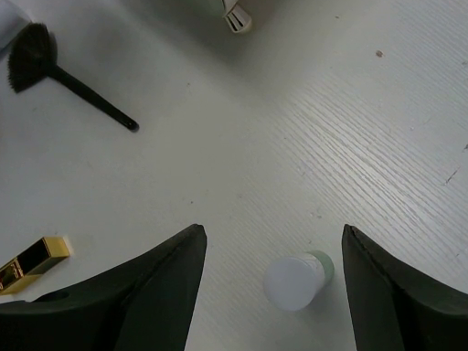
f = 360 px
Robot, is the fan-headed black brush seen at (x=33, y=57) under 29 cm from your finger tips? no
